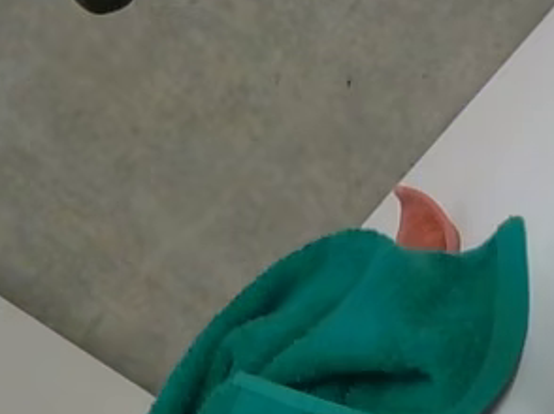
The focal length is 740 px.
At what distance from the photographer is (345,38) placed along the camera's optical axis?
2.214 ft

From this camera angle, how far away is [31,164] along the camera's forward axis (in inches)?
27.73

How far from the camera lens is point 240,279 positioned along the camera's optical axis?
739 millimetres

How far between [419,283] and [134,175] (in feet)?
1.289

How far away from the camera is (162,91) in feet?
2.254

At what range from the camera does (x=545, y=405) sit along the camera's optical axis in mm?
312

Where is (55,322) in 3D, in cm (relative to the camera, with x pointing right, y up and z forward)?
(-20.7, -11.0, 74.9)

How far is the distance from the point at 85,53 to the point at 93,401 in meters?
0.308

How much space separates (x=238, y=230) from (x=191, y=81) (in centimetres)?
14.8

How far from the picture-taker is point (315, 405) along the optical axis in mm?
330

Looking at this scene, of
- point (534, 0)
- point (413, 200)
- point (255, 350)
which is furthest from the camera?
point (534, 0)

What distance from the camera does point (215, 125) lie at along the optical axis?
696 mm

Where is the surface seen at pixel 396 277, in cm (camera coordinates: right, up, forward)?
(6.0, -3.5, 36.8)

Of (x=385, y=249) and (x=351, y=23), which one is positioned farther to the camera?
(x=351, y=23)

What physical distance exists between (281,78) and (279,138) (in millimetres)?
56

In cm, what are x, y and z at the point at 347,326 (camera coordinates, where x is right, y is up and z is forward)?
(3.4, -5.6, 35.0)

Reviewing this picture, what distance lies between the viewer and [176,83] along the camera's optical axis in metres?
0.685

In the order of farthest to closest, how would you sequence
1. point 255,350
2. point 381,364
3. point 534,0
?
point 534,0 → point 255,350 → point 381,364

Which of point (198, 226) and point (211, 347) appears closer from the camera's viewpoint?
point (211, 347)

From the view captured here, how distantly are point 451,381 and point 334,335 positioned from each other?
6.0 cm

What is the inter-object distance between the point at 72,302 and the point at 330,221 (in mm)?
256

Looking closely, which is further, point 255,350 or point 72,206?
point 72,206

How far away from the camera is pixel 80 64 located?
2.229ft
